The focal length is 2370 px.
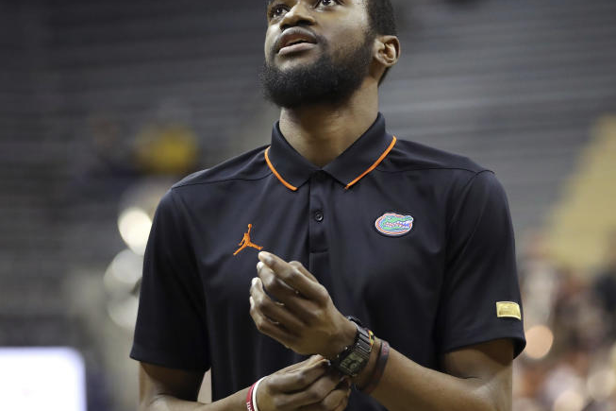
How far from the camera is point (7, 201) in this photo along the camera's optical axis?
34.8 metres

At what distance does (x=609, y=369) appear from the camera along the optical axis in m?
18.1

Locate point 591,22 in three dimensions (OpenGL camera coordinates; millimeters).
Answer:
(3878, 2508, -32425)

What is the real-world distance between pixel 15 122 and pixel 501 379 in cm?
3308

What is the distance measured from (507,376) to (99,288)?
25453mm

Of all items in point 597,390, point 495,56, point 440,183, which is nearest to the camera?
point 440,183

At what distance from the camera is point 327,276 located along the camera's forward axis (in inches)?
173

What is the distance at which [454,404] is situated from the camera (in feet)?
13.7

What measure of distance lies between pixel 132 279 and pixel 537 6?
10188 millimetres

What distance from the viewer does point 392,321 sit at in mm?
4358

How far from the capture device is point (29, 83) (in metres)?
38.0

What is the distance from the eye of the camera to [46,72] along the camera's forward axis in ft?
125

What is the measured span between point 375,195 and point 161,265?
47cm

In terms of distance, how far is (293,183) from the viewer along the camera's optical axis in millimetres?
4680

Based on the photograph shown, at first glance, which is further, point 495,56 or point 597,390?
point 495,56

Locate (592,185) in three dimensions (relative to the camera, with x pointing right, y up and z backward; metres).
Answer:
(3.51, 0.24, -29.14)

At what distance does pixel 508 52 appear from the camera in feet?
107

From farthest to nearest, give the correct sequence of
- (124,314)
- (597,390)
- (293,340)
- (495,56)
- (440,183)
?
(495,56)
(124,314)
(597,390)
(440,183)
(293,340)

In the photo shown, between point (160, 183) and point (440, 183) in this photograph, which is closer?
point (440, 183)

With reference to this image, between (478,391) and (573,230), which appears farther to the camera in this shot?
(573,230)

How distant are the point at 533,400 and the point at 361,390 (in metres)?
14.3

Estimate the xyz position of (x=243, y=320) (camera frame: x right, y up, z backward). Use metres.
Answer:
(-0.12, -0.22, -4.43)

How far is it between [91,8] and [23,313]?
1242cm
